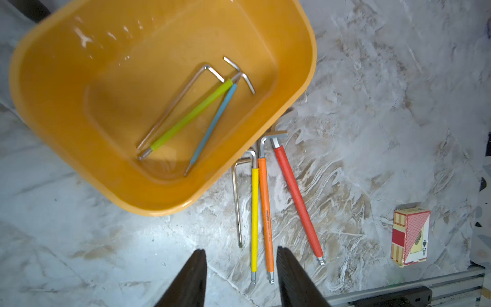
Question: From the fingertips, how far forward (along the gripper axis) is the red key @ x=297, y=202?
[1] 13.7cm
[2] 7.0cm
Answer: 1

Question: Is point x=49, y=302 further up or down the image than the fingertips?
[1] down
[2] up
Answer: 1

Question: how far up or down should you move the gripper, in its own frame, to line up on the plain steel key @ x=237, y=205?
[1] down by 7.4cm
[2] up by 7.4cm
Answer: 1

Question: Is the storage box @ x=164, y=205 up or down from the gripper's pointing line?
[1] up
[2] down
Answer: 2

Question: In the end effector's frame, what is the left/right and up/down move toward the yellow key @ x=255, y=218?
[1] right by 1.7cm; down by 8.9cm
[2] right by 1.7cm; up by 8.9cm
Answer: 1

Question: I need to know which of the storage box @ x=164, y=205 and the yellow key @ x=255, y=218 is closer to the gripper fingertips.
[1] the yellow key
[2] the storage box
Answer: 2

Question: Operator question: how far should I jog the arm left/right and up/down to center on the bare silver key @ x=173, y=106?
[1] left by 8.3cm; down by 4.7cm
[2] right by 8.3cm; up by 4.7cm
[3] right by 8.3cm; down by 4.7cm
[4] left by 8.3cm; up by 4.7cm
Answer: 4

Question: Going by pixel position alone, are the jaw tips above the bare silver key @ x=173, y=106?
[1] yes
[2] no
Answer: 2

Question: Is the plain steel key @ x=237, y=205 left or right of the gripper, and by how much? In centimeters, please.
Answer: left by 0.8cm

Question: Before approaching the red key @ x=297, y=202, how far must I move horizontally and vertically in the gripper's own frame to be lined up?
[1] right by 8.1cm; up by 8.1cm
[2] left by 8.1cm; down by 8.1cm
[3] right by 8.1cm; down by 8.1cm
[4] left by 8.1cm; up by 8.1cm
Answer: 3

